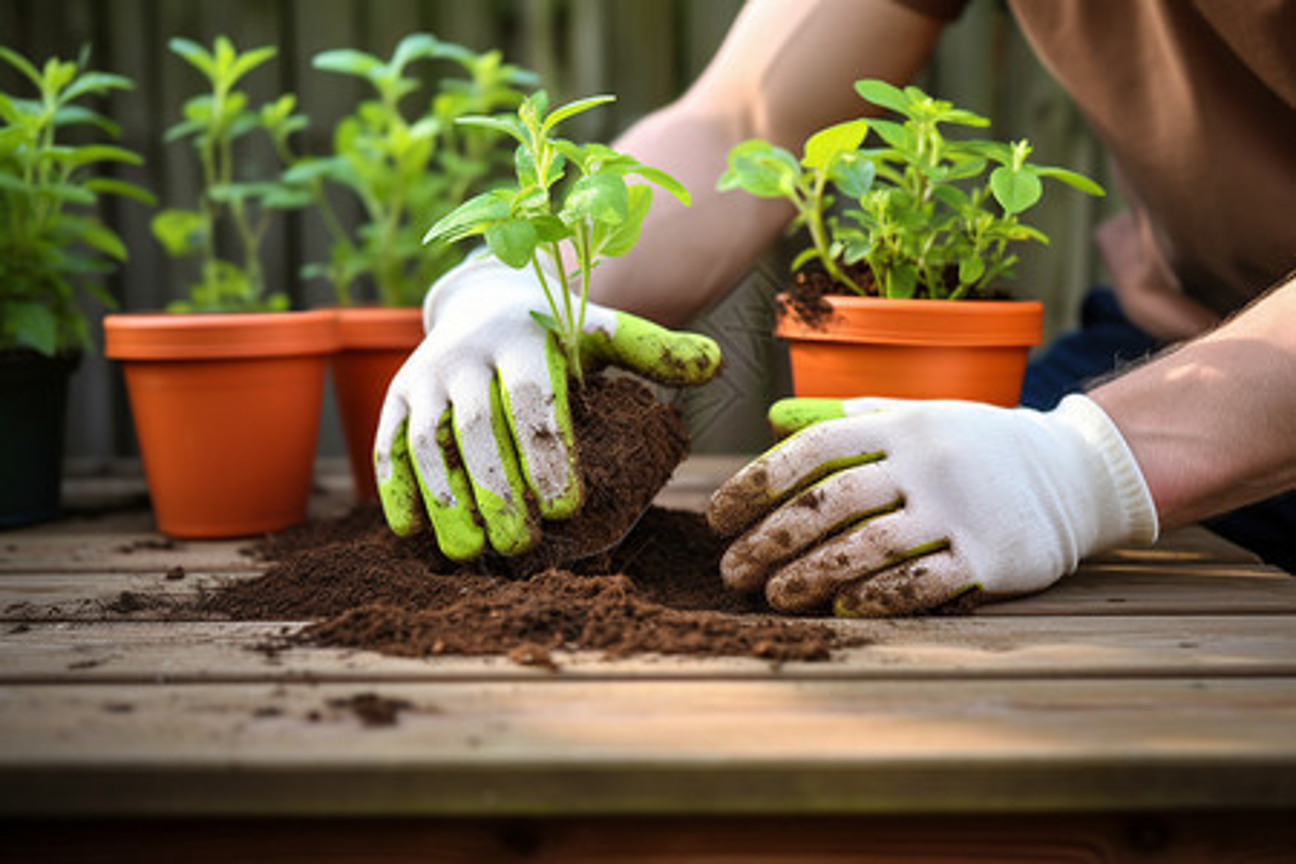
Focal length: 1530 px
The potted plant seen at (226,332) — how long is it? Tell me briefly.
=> Roughly 0.290 m at its longest.
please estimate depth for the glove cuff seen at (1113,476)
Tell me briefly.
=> 0.753 m.
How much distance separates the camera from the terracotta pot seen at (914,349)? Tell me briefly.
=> The depth is 0.796 m.
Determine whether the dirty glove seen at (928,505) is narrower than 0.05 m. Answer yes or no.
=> no
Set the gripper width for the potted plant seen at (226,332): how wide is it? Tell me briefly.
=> I'd put it at 0.135 m.
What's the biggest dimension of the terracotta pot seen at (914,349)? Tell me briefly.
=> I make the terracotta pot seen at (914,349) about 0.131 m.
